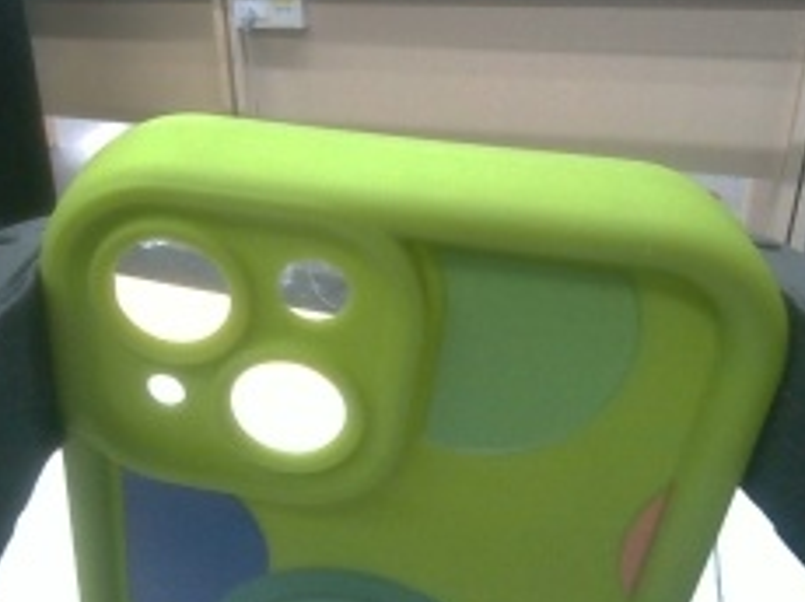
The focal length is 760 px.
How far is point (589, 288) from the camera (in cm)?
7.7
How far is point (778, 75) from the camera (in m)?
1.375
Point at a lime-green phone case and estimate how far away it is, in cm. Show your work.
Location: (421, 348)
Endpoints: (57, 369), (778, 369)
Apparent size = 778 - 57 = 721 px
True size ≈ 7.7 cm
Depth = focal length × true size / apparent size = 760 × 7.7 / 721 = 8.1 cm
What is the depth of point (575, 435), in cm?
8.2
